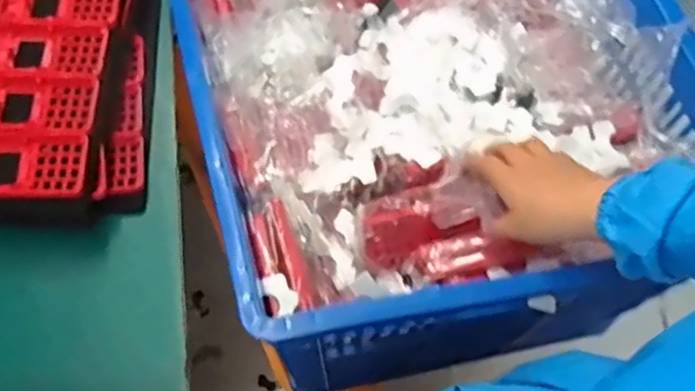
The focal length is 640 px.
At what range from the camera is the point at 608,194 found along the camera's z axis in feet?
1.612

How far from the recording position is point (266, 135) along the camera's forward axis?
2.351 feet

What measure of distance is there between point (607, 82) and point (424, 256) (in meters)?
0.308

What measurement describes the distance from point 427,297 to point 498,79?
0.292 metres

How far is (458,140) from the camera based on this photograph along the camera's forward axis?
2.246 ft

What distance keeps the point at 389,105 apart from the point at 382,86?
0.026m

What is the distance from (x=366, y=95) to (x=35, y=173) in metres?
0.348

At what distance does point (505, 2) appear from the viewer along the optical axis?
0.741m

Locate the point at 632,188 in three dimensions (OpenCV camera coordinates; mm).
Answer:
(202, -5, 477)

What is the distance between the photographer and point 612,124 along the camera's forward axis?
2.350 ft

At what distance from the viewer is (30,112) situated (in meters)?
0.600

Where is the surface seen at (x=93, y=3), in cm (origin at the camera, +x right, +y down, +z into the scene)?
(-27.1, -20.4, 66.2)

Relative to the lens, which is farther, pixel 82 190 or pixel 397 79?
pixel 397 79

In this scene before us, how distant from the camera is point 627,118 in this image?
0.710 m

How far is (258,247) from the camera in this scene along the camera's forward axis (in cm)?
63.1

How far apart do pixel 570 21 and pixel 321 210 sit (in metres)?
0.341

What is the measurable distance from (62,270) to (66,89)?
0.179m

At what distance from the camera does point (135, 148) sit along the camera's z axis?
65.0 cm

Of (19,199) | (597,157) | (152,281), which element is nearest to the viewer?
(19,199)

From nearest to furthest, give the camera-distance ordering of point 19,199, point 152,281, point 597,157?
point 19,199 < point 152,281 < point 597,157

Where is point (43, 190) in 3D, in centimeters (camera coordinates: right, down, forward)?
(-28.0, -0.4, 56.6)

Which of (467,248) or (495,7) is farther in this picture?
(495,7)

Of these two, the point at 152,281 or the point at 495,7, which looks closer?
the point at 152,281
